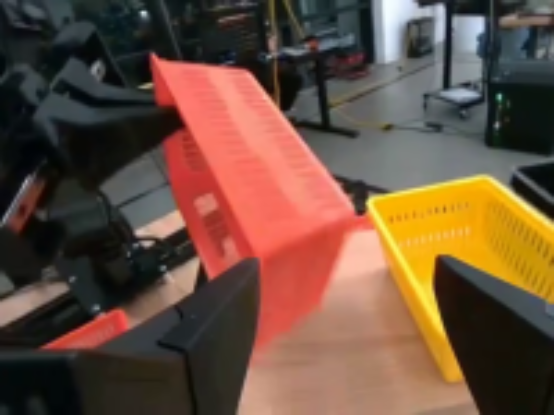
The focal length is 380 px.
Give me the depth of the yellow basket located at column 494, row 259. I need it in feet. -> 1.0 feet
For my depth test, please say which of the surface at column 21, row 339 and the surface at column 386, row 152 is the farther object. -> The surface at column 386, row 152
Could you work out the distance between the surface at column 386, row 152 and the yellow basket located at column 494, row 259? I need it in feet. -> 9.6 feet
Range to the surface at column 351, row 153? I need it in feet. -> 10.5 feet
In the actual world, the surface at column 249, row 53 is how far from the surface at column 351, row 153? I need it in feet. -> 3.8 feet
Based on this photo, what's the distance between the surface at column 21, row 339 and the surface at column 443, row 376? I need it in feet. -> 1.8 feet
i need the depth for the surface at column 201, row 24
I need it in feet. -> 8.3 feet
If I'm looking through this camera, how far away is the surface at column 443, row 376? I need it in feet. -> 0.8 feet
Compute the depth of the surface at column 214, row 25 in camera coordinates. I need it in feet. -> 8.4 feet
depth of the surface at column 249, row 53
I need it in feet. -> 8.9 feet
